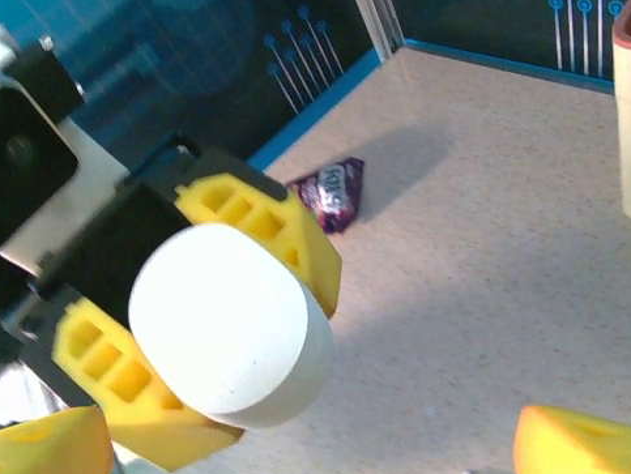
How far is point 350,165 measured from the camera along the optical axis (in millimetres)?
695

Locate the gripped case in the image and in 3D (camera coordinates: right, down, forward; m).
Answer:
(226, 324), at (-0.021, 0.021, 0.122)

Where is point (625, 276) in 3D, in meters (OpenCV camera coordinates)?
(0.281, 0.036, 0.466)

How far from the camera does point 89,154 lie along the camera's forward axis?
18.4 cm

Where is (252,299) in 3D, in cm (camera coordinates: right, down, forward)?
(-1.5, 1.5, 12.3)

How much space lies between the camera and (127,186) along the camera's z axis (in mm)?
184

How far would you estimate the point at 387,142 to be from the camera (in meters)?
0.723

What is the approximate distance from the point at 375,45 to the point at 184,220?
816mm

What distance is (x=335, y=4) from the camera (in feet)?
2.739

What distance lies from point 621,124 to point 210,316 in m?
0.429

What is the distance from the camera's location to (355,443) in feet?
1.556

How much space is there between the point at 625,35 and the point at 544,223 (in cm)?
21.1

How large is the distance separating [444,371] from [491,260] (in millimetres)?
131

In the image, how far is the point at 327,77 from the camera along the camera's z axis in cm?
88.4

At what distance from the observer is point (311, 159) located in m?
0.773

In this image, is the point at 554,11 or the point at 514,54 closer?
the point at 554,11

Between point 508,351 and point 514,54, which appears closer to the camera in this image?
point 508,351

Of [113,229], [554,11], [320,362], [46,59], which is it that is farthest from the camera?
[554,11]
